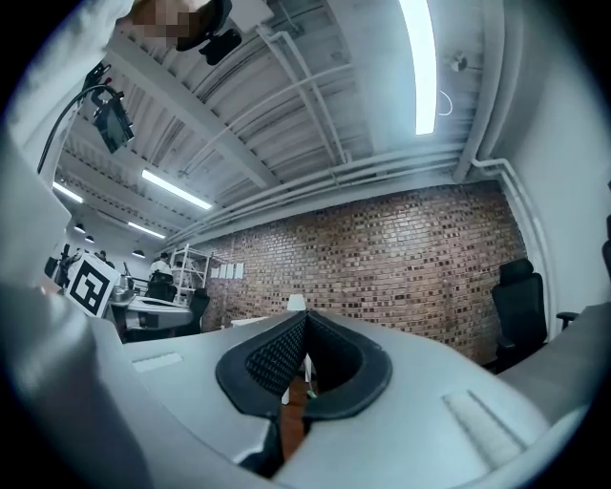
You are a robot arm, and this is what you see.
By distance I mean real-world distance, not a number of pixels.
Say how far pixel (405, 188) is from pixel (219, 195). The distance is about 3.35m.
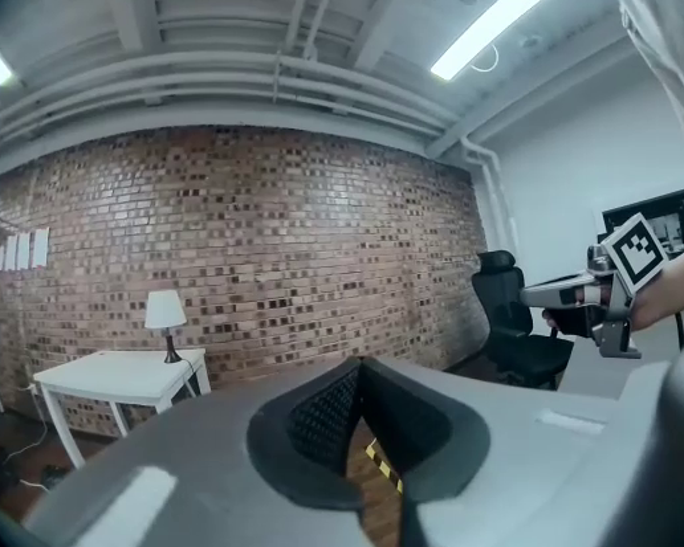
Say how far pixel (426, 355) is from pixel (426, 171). The distance is about 1.90m.
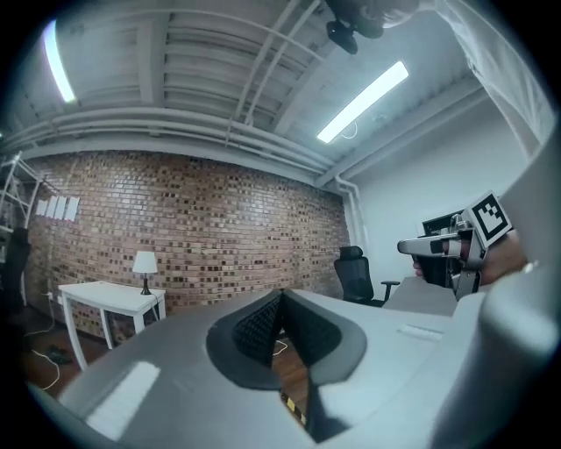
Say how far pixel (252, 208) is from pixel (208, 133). The distance is about 1.08m.
